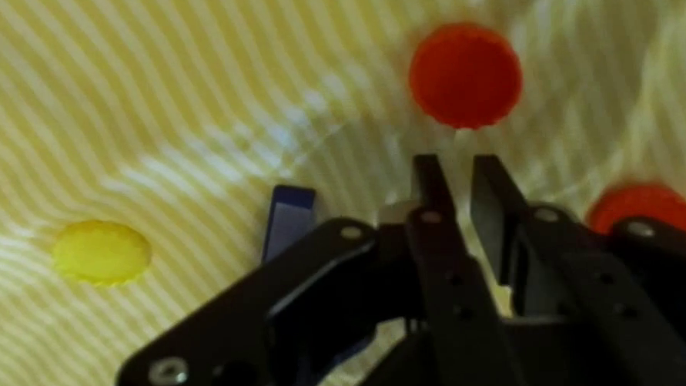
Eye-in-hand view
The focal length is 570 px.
[request] What's the as-the-crow-flies distance from the yellow disc at [102, 251] to the orange disc at [466, 75] (centimeters)? Leave out the unit.
[reply] 14.1
[request] How much jaw opening does the orange disc at [466, 75] require (centimeters)? Leave out the unit.
[reply] 3.2
[request] Is the yellow disc at [102, 251] nearer the camera than the orange disc at [466, 75], or is it the reverse?
[reply] orange disc
